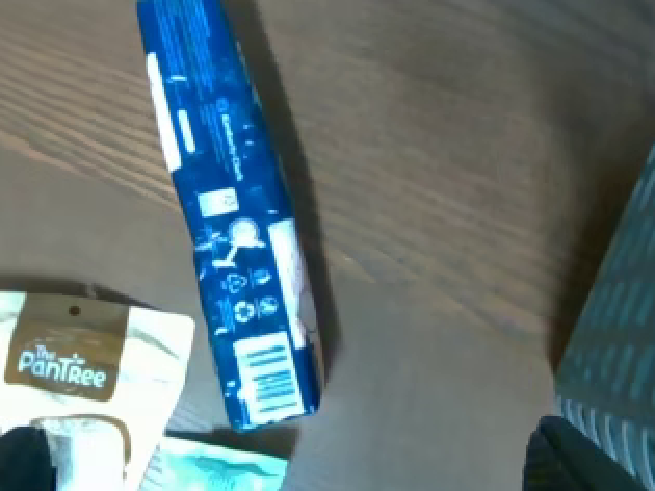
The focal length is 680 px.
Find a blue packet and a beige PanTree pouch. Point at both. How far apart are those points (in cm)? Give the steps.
Blue packet: at (221, 161), depth ≈ 40.2 cm
Beige PanTree pouch: at (69, 363), depth ≈ 42.3 cm
Difference in the image plane ≈ 15.7 cm
Depth difference = 42.3 - 40.2 = 2.1 cm
Total distance = sqrt(difference in the image plane^2 + depth difference^2) = sqrt(15.7^2 + 2.1^2) = 15.8 cm
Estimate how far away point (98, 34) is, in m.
0.497
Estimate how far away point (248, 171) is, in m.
0.400
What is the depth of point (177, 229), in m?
0.469
